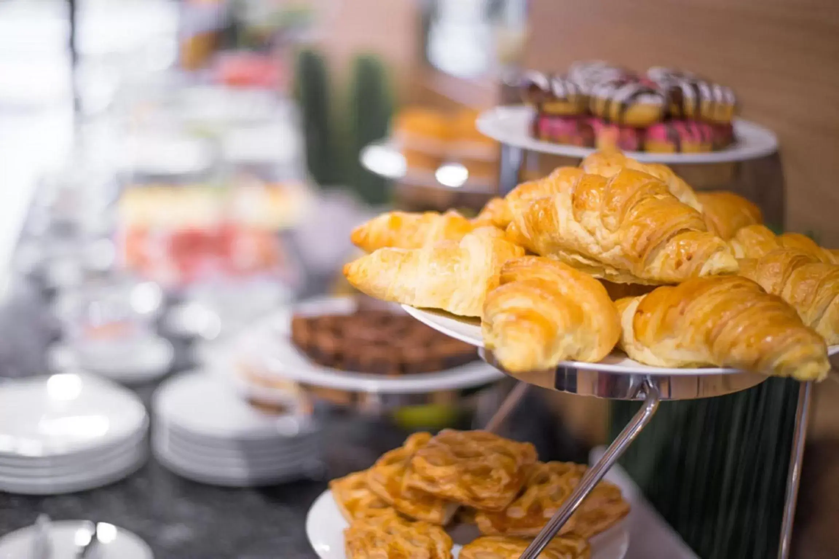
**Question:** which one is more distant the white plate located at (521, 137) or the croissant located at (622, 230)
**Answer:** The white plate.

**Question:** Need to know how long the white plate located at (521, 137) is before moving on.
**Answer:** 10.0 in.

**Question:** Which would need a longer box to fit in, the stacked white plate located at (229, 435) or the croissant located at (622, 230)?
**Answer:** The stacked white plate.

